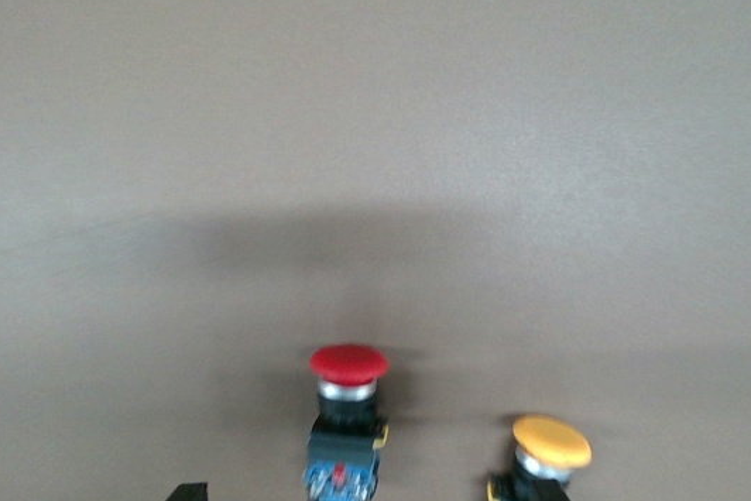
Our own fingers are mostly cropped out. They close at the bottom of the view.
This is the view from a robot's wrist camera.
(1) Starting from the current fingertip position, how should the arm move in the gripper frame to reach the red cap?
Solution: You'd move 0.6 inches to the left, 0.5 inches up and 3.9 inches forward.
